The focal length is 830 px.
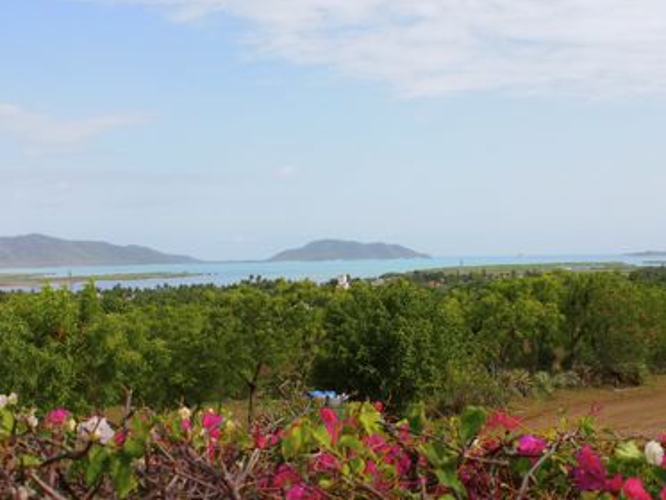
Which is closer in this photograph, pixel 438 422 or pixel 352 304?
pixel 438 422

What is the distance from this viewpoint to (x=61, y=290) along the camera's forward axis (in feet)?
53.5

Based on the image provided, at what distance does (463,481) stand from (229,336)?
599 inches

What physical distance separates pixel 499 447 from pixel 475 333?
2123cm

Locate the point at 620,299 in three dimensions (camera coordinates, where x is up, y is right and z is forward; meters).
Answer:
(-1.35, 7.88, 22.71)

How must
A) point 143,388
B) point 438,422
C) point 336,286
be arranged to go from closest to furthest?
point 438,422 < point 143,388 < point 336,286

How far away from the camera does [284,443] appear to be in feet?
5.12

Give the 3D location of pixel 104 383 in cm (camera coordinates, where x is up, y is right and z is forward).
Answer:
(-254, -436, 1586)

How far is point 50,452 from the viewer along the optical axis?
5.05 ft

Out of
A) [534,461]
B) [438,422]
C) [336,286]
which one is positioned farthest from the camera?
[336,286]

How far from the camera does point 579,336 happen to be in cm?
2353

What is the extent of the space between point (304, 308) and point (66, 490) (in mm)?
15812

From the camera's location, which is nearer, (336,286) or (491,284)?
(336,286)

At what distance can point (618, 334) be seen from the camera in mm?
22087

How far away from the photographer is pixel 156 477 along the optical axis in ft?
4.47

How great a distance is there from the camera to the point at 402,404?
16050 mm

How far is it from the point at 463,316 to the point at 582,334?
399 centimetres

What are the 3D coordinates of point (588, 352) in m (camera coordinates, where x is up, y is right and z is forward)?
(-2.85, 7.07, 22.89)

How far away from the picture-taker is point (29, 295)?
1692 cm

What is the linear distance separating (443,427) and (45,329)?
14544mm

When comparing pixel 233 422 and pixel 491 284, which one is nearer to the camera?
pixel 233 422

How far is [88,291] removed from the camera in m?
16.3

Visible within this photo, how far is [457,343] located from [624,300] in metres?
7.00
